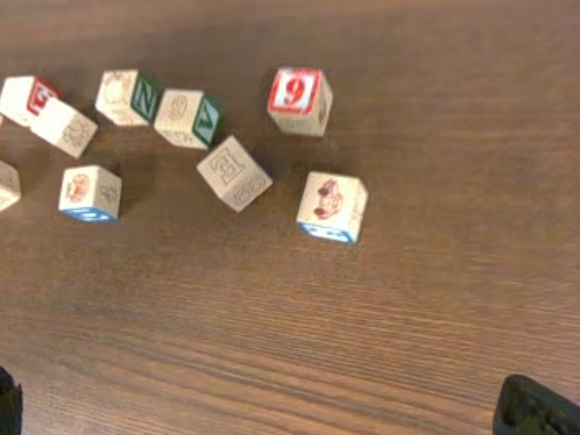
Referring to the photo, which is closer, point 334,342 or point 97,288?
point 334,342

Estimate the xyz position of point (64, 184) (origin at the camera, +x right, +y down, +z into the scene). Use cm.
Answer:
(-15.9, -2.3, 36.6)

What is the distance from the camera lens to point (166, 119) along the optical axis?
355 millimetres

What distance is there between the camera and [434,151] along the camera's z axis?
1.059 feet

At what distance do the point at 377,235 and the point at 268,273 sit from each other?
70 millimetres

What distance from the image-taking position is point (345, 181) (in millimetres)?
300

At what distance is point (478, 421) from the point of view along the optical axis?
27.3 cm

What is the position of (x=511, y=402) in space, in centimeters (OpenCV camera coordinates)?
(3.7, 3.1, 9.3)

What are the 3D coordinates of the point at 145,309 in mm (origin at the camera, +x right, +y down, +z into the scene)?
(-96, 61, 350)

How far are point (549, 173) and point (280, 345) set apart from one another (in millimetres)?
179

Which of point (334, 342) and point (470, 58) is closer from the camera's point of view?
point (334, 342)

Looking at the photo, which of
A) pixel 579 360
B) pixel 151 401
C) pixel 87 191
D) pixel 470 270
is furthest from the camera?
pixel 87 191

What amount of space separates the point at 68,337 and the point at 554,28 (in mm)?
370

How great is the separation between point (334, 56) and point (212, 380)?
0.226 meters

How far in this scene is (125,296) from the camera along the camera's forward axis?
0.358 meters

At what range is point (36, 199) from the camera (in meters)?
0.410

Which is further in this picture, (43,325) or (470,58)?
(43,325)

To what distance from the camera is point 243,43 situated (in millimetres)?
393

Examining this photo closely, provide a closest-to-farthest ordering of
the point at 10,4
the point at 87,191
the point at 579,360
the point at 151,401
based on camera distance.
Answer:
the point at 579,360, the point at 151,401, the point at 87,191, the point at 10,4

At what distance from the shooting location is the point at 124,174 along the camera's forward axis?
390mm

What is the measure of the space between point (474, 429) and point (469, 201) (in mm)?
120

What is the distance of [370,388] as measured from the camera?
0.961 ft

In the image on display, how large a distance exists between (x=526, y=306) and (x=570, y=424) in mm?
222
